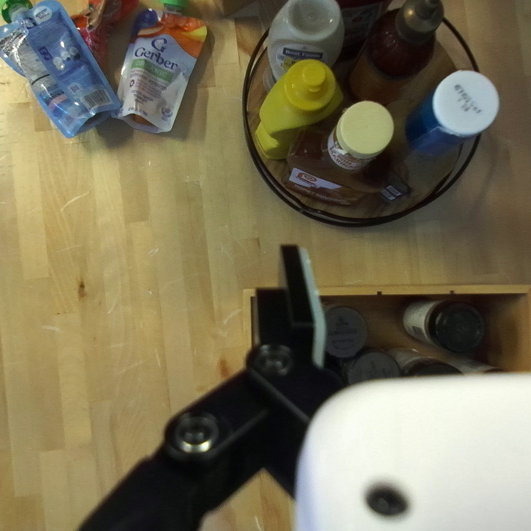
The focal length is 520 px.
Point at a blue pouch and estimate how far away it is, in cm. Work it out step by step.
Position in the image: (41, 46)
Opposite edges: (32, 88), (86, 45)
Apparent size = sqrt((86 - 32)^2 + (88 - 45)^2) = 69 px
Physical size: about 7.1 cm
Depth = focal length * physical size / apparent size = 520 * 7.1 / 69 = 53.5 cm
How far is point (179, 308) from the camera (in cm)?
54.8
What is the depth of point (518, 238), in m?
0.556
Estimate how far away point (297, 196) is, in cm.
53.9
